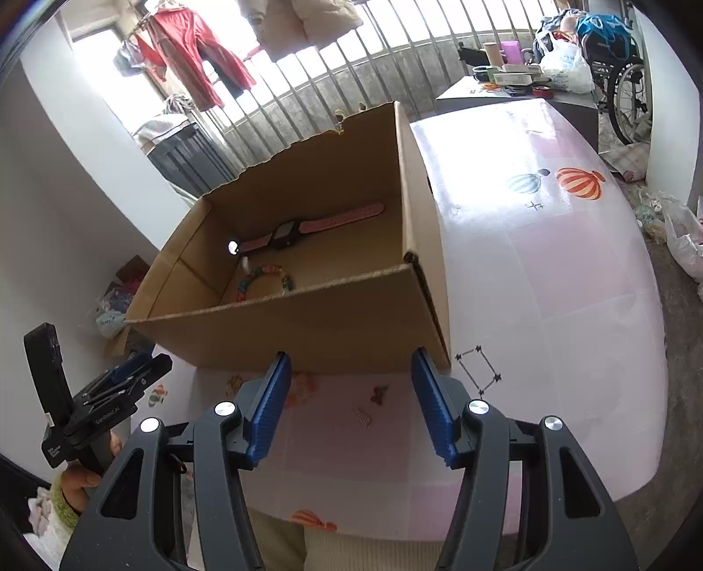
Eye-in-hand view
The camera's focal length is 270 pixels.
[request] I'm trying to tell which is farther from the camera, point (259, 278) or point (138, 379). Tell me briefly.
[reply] point (259, 278)
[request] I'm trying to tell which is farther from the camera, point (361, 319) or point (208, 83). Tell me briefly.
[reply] point (208, 83)
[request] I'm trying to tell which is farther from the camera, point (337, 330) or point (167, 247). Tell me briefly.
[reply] point (167, 247)
